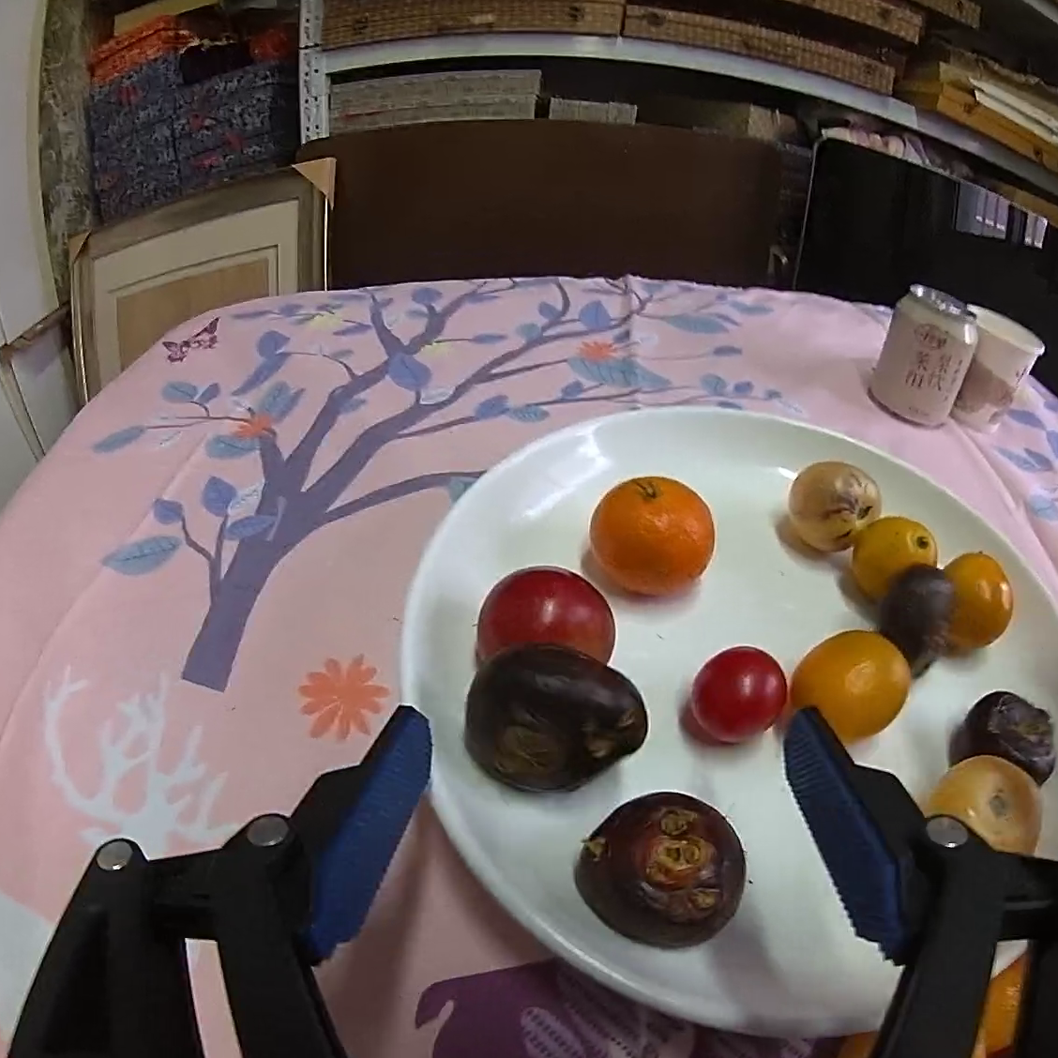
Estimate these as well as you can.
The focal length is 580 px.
Query: If the paper cup is towed to the right on screen, is it being pulled toward the dark wrinkled fruit located at [549, 715]?
Result: no
Query: After a horizontal flip of the picture, would the dark wrinkled fruit located at [549, 715] sit further to the left or right than the paper cup?
Result: right
Query: For someone standing behind the camera and looking the same way, is the white plate located at [789, 969] to their left or right?
Result: right
Query: If an editor dragged the two together until they overlapped, respecting occlusion by depth, which of the dark wrinkled fruit located at [549, 715] or the paper cup would stay fully visible?
Result: the dark wrinkled fruit
